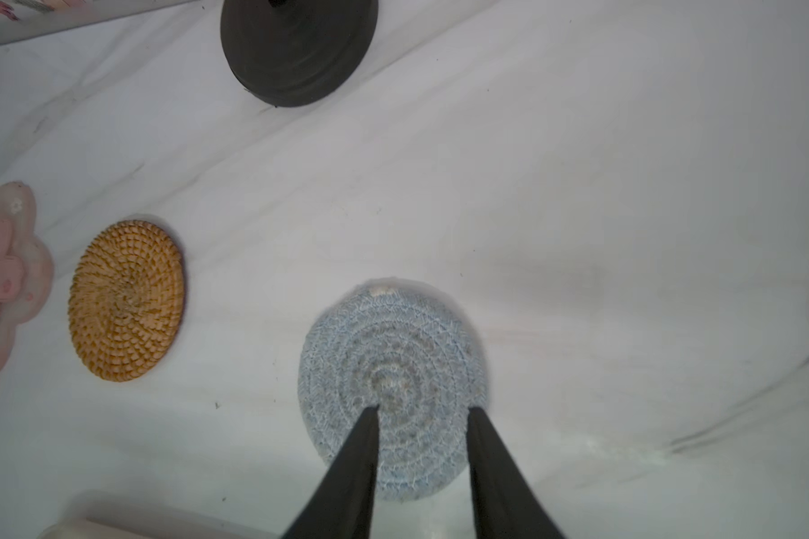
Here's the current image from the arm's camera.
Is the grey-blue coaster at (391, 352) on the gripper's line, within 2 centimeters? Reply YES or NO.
NO

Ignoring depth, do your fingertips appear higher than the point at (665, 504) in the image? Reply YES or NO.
YES

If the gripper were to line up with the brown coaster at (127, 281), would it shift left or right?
left

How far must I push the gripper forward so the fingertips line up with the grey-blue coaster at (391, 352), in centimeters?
6.7 centimeters

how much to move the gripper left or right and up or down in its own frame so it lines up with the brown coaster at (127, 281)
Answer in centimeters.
20.9 centimeters left, then 2.7 centimeters down

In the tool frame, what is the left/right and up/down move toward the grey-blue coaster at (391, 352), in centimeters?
1.5 centimeters left, then 3.5 centimeters down

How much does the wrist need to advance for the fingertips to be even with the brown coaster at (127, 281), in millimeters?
127 millimeters

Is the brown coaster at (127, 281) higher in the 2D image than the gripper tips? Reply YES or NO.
YES

